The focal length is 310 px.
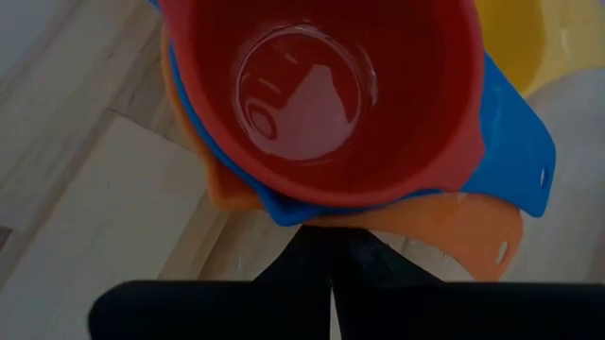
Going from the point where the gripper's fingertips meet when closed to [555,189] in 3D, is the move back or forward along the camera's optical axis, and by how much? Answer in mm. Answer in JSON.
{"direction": "forward", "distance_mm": 67}

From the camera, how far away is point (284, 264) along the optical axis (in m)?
0.065

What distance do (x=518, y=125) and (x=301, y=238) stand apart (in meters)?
0.075

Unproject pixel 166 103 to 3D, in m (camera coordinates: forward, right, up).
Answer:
(0.118, -0.053, 0.027)

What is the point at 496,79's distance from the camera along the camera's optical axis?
0.086 metres

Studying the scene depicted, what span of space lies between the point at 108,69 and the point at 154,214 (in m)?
0.057

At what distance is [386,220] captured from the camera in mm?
87

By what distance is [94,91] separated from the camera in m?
0.111

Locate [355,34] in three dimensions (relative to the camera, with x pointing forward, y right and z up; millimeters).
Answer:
(97, 16, 44)

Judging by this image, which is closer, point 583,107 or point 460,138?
point 460,138

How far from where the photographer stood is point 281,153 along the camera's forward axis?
0.308 feet

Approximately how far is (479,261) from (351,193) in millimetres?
70

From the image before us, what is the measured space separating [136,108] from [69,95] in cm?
2.2

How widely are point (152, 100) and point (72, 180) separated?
0.040 meters

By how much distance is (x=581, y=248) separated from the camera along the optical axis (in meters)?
0.182

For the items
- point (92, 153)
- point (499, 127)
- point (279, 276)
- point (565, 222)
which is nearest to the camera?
point (279, 276)

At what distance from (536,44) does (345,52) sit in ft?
0.395

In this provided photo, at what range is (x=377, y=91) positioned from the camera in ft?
0.322

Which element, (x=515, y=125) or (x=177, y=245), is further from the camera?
(x=177, y=245)

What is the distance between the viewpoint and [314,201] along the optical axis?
0.065 m

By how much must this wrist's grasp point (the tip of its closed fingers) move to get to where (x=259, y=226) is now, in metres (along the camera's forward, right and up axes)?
(0.018, -0.029, -0.003)

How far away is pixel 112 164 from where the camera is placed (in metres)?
0.112

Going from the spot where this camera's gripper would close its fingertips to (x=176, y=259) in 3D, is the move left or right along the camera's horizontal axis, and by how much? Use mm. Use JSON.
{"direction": "left", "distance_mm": 60}

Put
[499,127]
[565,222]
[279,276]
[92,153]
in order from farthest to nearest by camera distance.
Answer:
1. [565,222]
2. [92,153]
3. [499,127]
4. [279,276]

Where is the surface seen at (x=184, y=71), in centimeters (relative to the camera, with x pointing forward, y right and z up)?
(6.0, -2.3, 2.0)

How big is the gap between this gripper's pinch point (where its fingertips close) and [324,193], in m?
0.047

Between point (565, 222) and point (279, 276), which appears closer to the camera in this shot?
point (279, 276)
